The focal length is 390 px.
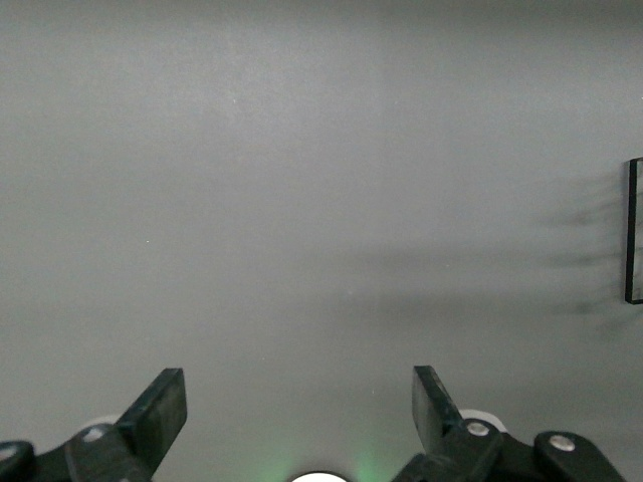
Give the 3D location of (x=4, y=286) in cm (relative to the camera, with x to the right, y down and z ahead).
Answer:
(-51.3, 6.6, 61.9)

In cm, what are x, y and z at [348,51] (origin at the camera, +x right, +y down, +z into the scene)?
(3.2, -26.8, 53.5)

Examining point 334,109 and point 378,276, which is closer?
point 334,109

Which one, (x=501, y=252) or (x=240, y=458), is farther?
(x=240, y=458)

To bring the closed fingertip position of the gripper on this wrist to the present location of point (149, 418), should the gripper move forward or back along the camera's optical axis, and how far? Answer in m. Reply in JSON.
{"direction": "back", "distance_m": 0.044}

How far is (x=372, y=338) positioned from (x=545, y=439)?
543 millimetres

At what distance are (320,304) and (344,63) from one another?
1.174ft

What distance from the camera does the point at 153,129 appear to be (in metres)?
0.562

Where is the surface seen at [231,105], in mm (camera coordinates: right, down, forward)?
(-133, -199, 553)

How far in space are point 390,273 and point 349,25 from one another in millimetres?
360

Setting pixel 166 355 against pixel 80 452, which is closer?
pixel 80 452

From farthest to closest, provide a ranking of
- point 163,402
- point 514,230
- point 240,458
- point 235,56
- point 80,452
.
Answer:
point 240,458
point 514,230
point 235,56
point 163,402
point 80,452

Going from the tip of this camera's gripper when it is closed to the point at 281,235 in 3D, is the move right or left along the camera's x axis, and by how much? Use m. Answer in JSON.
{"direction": "left", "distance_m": 0.055}

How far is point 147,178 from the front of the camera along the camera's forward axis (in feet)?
1.895

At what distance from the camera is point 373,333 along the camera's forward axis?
2.066 feet

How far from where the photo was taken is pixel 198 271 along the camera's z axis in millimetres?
610

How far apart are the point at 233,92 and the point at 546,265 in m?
0.536

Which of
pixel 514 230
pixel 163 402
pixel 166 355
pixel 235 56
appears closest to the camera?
pixel 163 402

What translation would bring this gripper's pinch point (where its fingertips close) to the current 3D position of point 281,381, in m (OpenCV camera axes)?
(-0.061, 0.165, 0.487)

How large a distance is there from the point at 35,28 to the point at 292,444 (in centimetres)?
74.8

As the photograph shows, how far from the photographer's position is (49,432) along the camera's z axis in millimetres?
679

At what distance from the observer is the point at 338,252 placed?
60.0 cm

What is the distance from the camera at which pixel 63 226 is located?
1.954 ft

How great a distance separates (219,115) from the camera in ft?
1.826

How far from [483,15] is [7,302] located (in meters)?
0.840

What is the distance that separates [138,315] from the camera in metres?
0.627

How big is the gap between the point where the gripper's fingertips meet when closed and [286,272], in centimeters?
44.7
